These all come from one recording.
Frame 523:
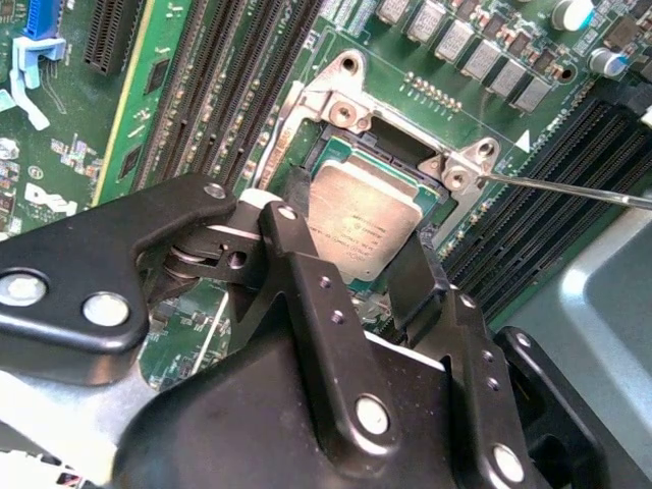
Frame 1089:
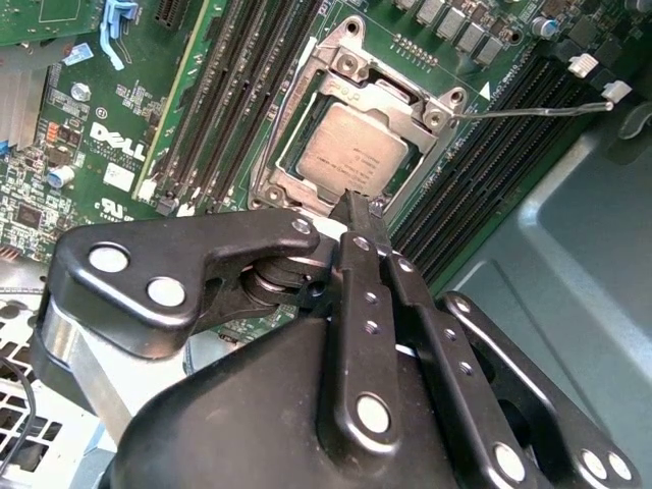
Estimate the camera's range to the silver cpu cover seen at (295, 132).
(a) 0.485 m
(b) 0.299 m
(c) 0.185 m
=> c
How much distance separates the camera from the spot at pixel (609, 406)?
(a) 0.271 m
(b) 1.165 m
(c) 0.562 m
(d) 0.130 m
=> d
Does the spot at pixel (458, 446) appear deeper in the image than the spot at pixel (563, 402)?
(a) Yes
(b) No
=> b
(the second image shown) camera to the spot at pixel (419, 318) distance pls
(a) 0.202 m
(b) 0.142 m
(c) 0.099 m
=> c
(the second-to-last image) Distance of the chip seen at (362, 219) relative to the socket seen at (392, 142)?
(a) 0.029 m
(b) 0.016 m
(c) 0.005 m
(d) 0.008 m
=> a
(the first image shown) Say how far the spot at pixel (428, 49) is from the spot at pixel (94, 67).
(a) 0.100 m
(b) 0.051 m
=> a
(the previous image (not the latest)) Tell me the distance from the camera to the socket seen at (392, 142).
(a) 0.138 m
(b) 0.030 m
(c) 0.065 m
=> a
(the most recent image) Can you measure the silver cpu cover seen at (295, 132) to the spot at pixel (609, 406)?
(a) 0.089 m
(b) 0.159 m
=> b
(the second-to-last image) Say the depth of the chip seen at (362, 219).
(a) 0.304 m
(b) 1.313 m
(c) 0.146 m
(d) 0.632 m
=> c
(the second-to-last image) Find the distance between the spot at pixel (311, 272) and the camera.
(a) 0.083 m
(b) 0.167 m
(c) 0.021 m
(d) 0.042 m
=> a
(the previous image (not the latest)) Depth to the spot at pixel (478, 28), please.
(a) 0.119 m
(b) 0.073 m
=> a
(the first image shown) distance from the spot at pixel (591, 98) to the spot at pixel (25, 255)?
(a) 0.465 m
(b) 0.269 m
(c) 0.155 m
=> c
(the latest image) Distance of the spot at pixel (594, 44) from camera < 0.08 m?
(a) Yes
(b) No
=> b
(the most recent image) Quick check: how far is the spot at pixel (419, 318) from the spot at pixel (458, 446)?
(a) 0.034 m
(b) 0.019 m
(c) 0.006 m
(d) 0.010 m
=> a
